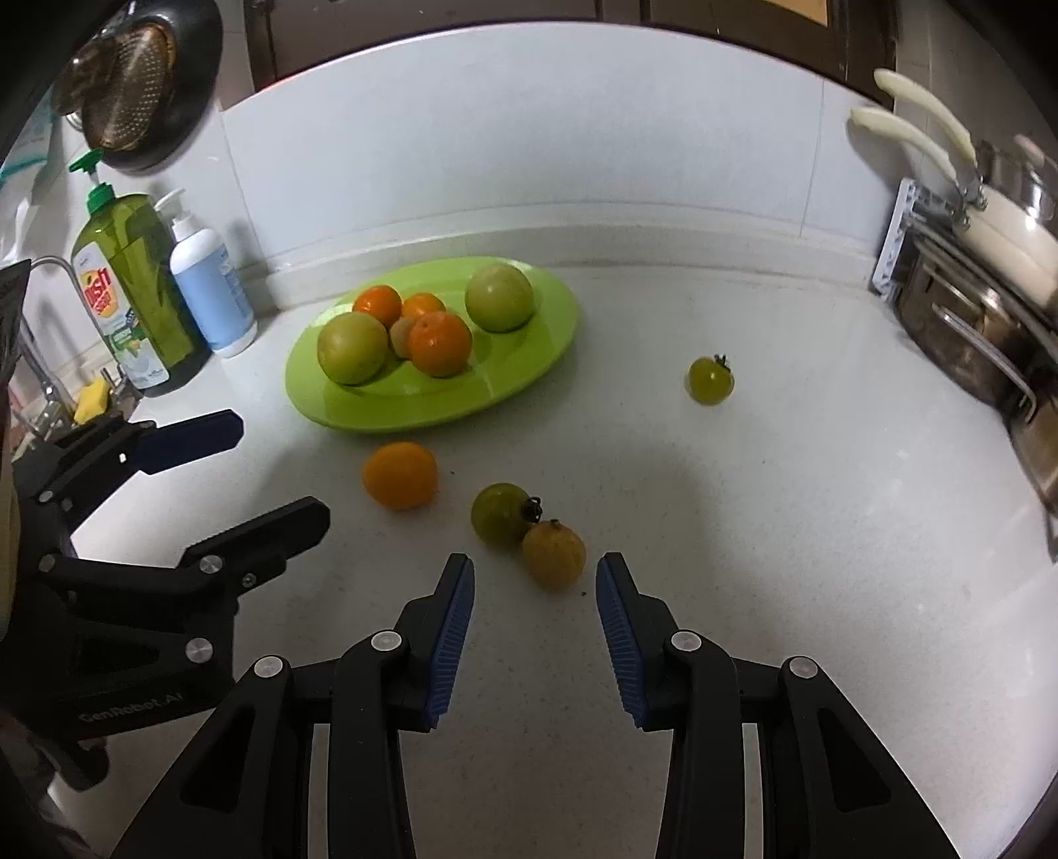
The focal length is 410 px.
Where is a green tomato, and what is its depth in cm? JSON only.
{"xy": [500, 514], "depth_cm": 16.8}
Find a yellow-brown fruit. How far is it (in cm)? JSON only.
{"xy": [553, 554], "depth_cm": 15.5}
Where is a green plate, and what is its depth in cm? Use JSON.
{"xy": [529, 369], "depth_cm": 23.3}
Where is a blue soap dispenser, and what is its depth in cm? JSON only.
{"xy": [210, 291], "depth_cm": 26.2}
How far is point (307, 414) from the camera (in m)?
0.219
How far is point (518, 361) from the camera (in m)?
0.244
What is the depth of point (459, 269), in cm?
33.5
